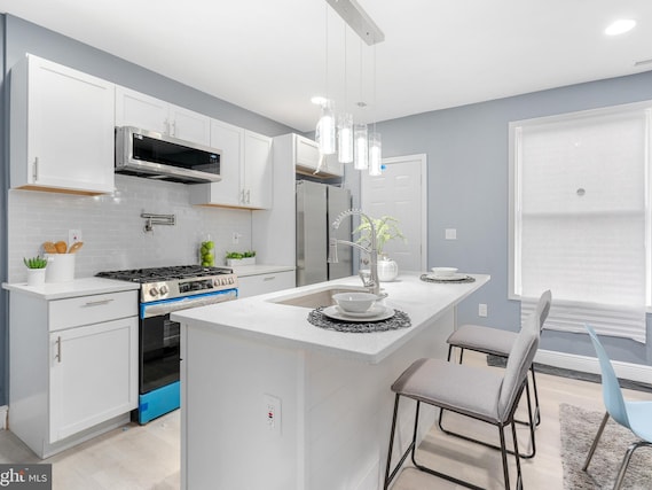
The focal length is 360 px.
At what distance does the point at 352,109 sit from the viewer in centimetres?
399

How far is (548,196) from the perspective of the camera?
339 centimetres

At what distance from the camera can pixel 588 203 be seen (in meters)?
3.20

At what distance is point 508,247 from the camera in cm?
358

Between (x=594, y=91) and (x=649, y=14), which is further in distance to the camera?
(x=594, y=91)

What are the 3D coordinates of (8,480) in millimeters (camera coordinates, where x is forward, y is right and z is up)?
(1850, -1586, -1177)

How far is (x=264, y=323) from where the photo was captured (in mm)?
1300

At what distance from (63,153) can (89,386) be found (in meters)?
1.46

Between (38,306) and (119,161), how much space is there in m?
1.08

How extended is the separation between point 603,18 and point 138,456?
393 centimetres

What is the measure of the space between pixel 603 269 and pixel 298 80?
327cm

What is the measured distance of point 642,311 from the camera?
9.74 feet

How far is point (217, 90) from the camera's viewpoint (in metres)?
3.52

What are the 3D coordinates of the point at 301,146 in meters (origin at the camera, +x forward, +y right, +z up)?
(3.99, -0.26, 1.10)

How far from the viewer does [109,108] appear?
101 inches

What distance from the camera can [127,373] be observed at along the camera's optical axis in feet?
7.67

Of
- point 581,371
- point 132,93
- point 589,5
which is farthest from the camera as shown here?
point 581,371

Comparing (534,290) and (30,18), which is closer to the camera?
(30,18)

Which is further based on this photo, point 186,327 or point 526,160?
point 526,160

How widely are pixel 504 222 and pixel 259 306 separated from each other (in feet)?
9.79

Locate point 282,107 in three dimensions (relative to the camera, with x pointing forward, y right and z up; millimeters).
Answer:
(3947, -472, 1514)

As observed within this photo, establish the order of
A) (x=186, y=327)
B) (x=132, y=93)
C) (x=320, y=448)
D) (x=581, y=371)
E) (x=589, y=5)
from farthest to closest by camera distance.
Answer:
(x=581, y=371)
(x=132, y=93)
(x=589, y=5)
(x=186, y=327)
(x=320, y=448)

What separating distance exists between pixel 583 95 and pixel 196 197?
12.3ft
